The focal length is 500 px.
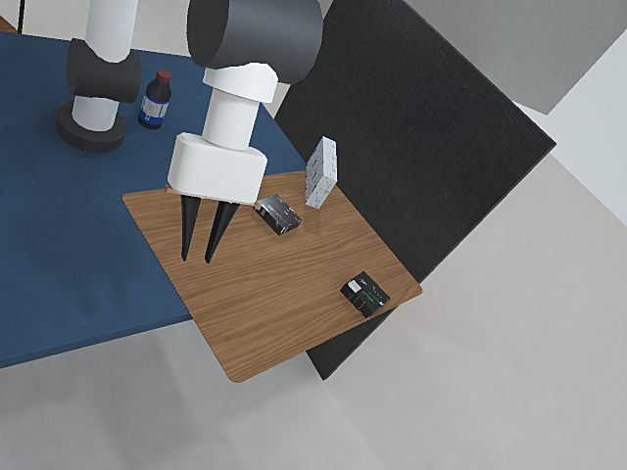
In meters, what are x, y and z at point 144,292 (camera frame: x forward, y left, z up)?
(0.843, 0.286, -0.097)

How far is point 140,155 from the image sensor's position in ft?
3.50

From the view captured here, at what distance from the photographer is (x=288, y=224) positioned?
1.10 m

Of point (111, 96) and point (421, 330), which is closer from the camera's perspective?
point (111, 96)

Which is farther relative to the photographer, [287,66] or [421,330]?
[421,330]

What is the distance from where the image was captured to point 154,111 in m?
1.11

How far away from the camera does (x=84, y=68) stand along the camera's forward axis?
887mm

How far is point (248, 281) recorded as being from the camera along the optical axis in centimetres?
96.5

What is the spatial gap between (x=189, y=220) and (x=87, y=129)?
0.55 meters

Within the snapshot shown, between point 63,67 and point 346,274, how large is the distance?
2.644 feet

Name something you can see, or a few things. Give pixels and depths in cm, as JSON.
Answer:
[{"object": "bottle", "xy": [156, 101], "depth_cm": 109.0}, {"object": "box", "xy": [364, 295], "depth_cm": 105.1}]

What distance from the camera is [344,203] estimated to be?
1.30 metres

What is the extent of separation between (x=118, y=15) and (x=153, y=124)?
0.29 metres

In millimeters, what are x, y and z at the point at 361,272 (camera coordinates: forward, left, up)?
(1096, -105, -83)

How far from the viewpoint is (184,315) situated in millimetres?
855

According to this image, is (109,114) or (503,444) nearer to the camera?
(109,114)

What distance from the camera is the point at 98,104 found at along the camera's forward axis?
958 mm

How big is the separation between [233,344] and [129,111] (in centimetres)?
62.9
